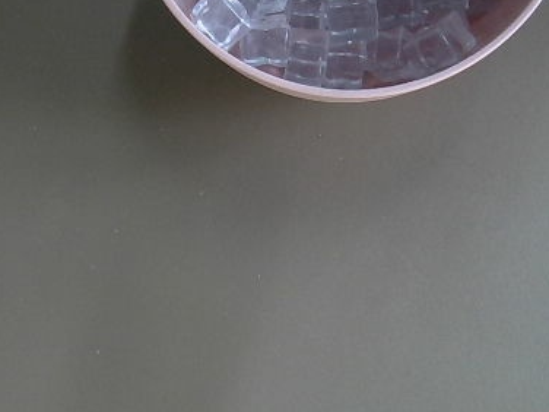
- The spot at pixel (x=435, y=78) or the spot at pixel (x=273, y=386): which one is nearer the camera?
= spot at pixel (x=435, y=78)
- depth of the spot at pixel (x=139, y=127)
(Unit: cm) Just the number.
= 39.3
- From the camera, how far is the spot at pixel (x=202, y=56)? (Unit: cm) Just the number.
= 39.7
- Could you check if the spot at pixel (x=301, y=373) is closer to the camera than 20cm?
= no
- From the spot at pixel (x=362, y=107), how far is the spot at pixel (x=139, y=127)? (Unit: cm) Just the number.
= 13.0
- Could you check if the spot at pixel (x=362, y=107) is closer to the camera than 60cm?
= yes
